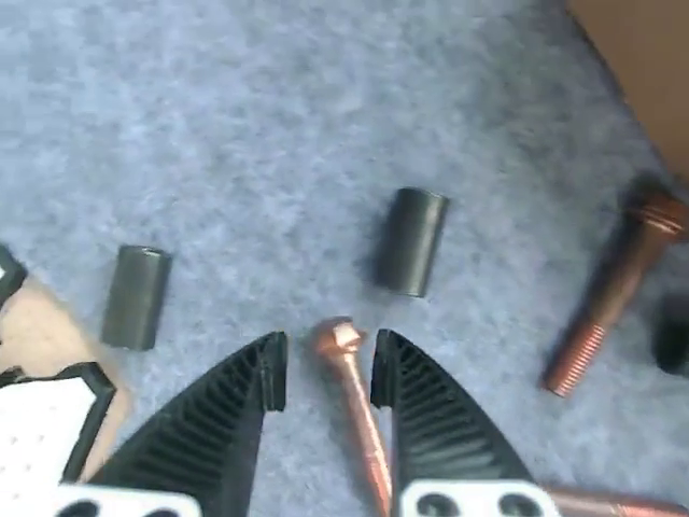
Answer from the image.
Give the depth of point 75,389 relative to the camera. 6.8 inches, roughly.
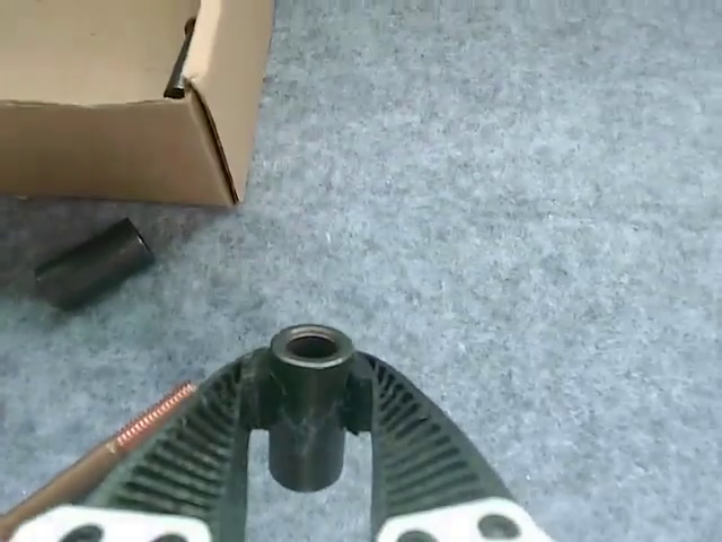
Give the depth of the loose sleeve at 97,262 relative to the camera. 6.7 inches, roughly.
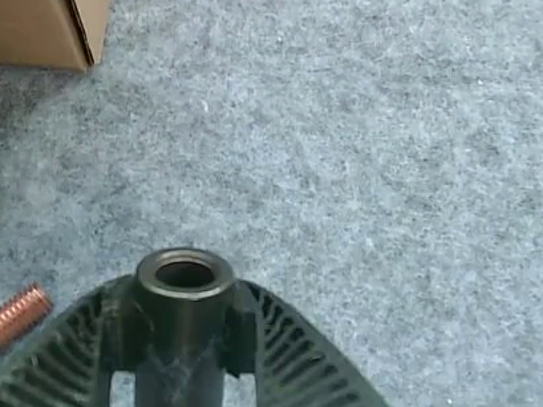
Give the depth of the black held sleeve at 179,377 relative to the camera. 4.3 inches, roughly.
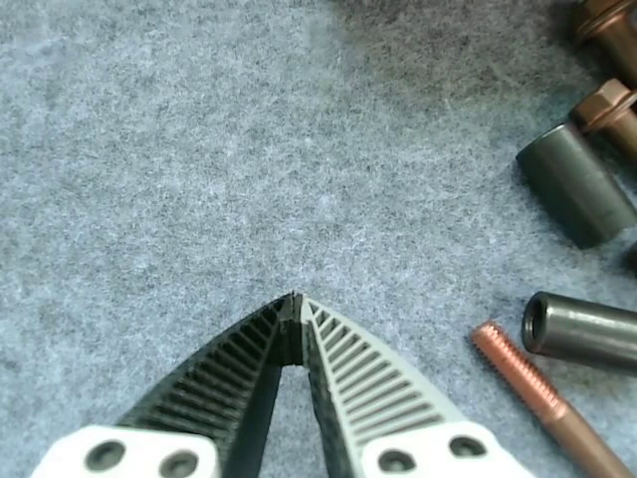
Give the depth of the copper bolt at 537,393 relative to the camera. 4.6 inches, roughly.
